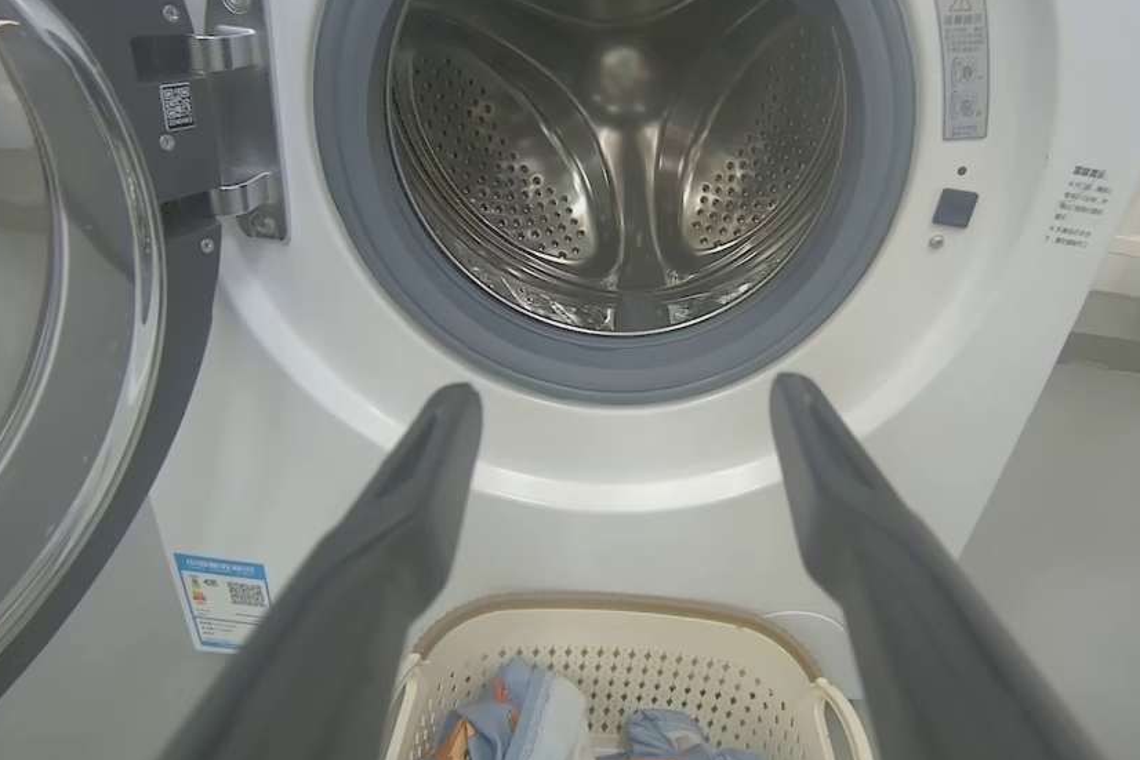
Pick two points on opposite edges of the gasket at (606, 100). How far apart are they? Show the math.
True size: about 33.0 cm
Endpoints: (312, 100), (917, 100)
Size in the image = 917 - 312 = 605 px
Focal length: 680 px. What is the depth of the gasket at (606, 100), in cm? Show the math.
Distance = focal length * true size / size in the image = 680 * 33.0 / 605 = 37.1 cm
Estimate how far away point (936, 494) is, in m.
0.485
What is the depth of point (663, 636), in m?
0.529
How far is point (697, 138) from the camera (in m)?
0.412
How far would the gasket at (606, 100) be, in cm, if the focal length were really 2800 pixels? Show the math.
Distance = focal length * true size / size in the image = 2800 * 33.0 / 605 = 152.7 cm
